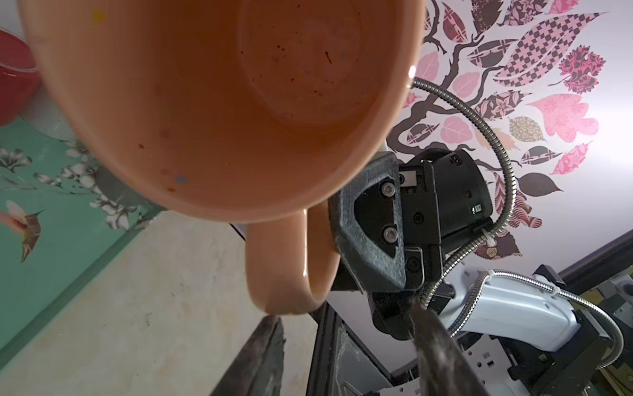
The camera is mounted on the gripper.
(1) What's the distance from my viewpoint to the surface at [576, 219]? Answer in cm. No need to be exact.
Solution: Approximately 66 cm
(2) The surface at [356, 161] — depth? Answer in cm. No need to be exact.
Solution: Approximately 6 cm
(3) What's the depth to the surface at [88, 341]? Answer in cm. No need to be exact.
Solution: Approximately 40 cm
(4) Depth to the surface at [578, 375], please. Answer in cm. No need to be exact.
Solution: Approximately 36 cm
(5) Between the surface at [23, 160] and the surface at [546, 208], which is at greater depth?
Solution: The surface at [546, 208]
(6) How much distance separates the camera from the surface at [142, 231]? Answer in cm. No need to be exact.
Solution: Approximately 53 cm
